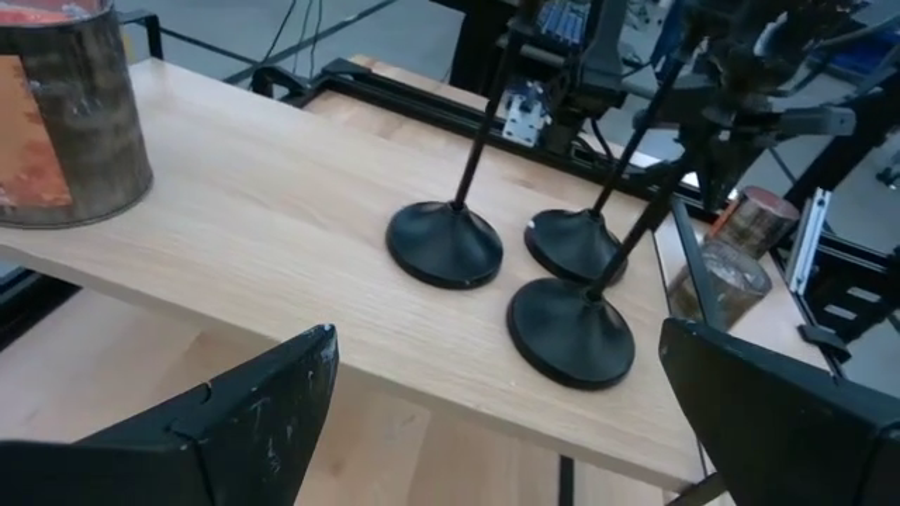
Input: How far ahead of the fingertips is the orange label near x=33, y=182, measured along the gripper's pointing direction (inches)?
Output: Roughly 3.5 inches.
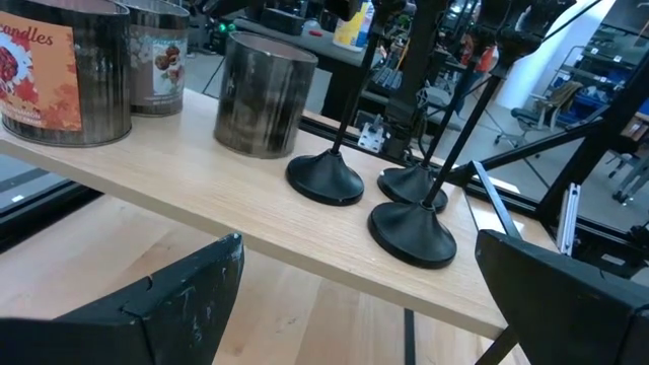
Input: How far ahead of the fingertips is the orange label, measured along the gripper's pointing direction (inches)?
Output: Roughly 4.2 inches.
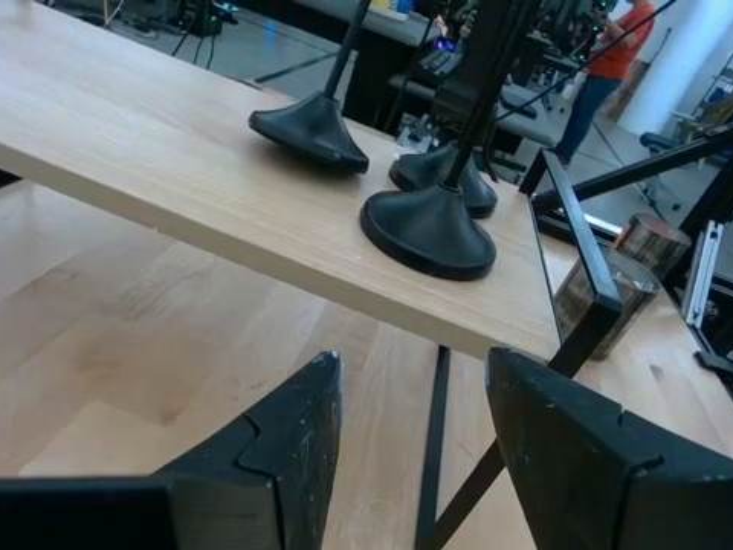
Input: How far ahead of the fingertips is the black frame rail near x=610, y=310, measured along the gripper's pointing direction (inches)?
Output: Roughly 2.3 inches.
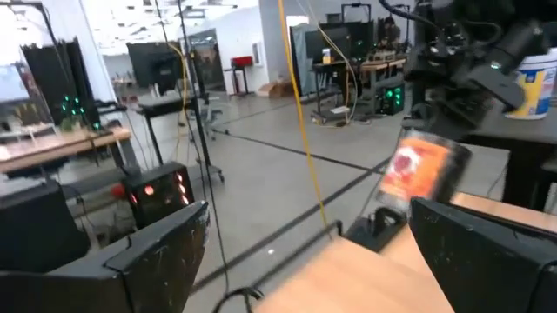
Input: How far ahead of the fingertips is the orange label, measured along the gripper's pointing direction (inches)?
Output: Roughly 7.3 inches.
